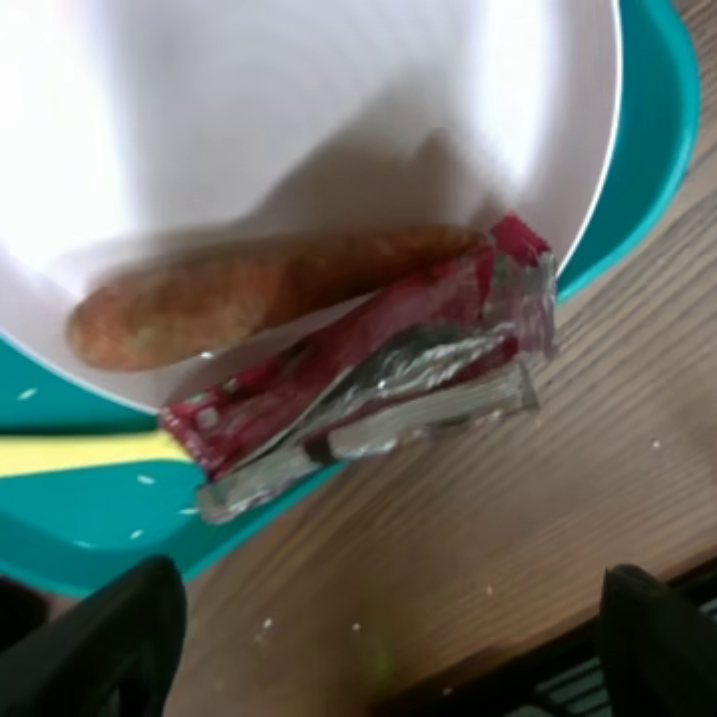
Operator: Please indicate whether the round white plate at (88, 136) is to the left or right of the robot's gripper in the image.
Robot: left
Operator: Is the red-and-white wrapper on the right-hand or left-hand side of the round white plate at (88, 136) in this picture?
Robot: right
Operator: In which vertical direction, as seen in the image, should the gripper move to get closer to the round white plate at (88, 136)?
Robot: up
